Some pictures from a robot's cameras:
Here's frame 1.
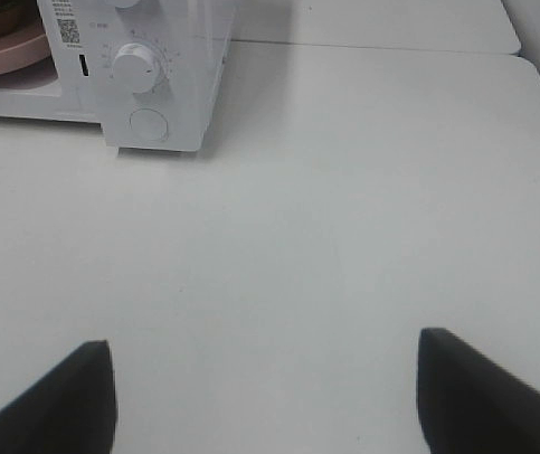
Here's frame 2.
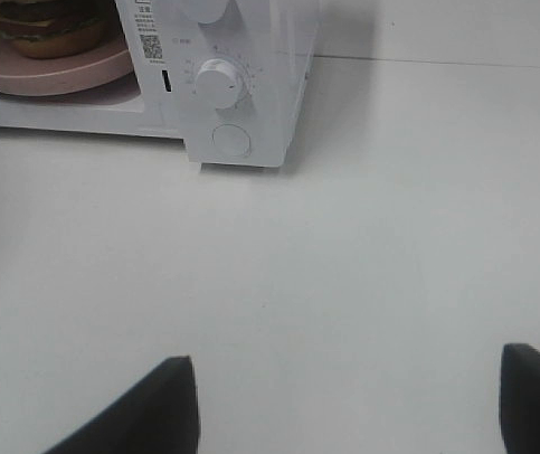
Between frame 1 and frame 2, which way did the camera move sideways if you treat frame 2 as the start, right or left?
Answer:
Right
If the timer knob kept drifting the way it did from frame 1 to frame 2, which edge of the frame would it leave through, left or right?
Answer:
Right
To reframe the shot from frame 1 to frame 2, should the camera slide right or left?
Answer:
Left
